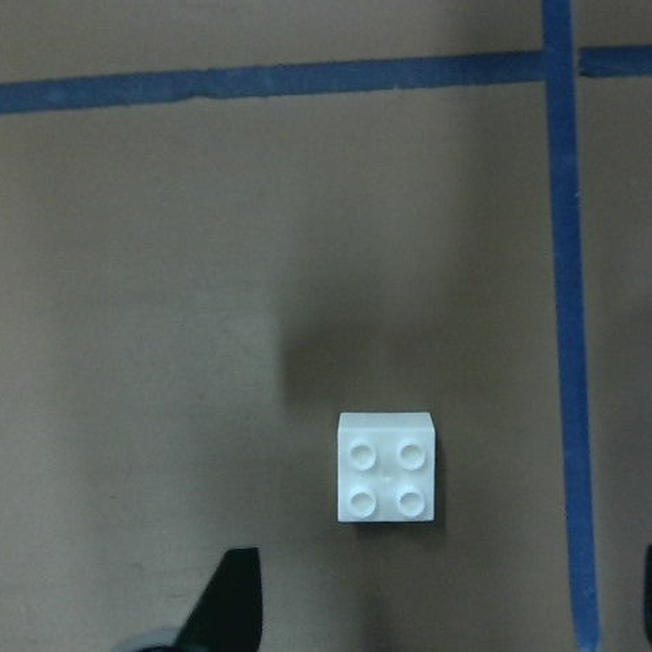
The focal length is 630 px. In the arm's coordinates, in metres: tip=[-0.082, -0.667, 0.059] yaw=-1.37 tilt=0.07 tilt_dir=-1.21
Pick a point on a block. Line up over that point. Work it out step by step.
Block: at (386, 448)
Spot straight below the gripper: (436, 487)
Gap right in the image ≈ -0.016 m
Gap up in the image ≈ 0.012 m
Image right, in the arm's axes = (cos(yaw), sin(yaw)) = (cos(-1.37), sin(-1.37)) = (0.199, -0.980)
Image up, in the arm's axes = (-sin(yaw), cos(yaw)) = (0.980, 0.199)
Move = gap right · image right + gap up · image up = -0.016 · (0.199, -0.980) + 0.012 · (0.980, 0.199) = (0.009, 0.018) m
New position = tip + move = (-0.082, -0.667) + (0.009, 0.018) = (-0.073, -0.649) m
Distance to move = √(0.009² + 0.018²) = 0.02012 m
Lined up to begin with (within 0.02 m)? 0.02012 ≥ 0.02, so no
